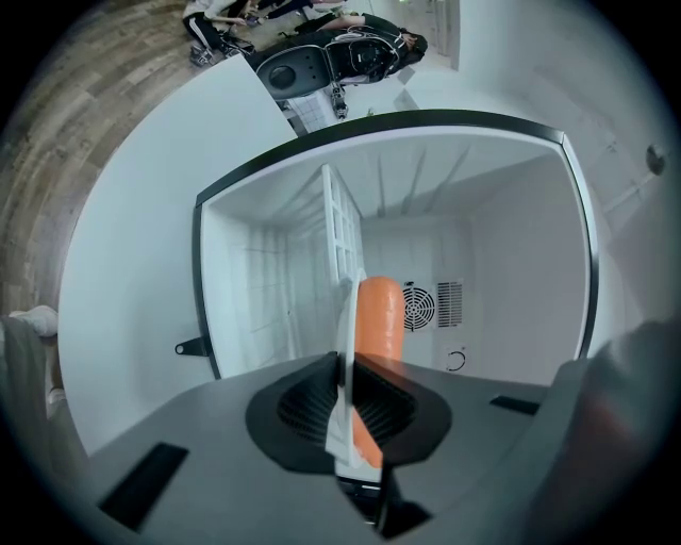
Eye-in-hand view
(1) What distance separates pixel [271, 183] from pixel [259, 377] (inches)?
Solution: 6.6
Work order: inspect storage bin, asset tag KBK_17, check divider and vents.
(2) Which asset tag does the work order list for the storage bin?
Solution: KBK_17
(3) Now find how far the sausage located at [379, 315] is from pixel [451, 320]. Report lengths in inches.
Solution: 9.5
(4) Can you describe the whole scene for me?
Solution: A fisheye view looks past a grey gripper into a white container with a dark rim, where a thin white divider stands beside an orange, sausage-shaped object. The container sits on a white surface. Beyond it are a wood-look floor and, at the top, people near some dark equipment.
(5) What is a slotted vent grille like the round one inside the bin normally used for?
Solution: It normally lets air flow through while keeping larger things out.
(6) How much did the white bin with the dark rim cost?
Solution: The photo doesn't show what the bin cost, so I can't tell.
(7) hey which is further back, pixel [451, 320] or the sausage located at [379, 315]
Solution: pixel [451, 320]
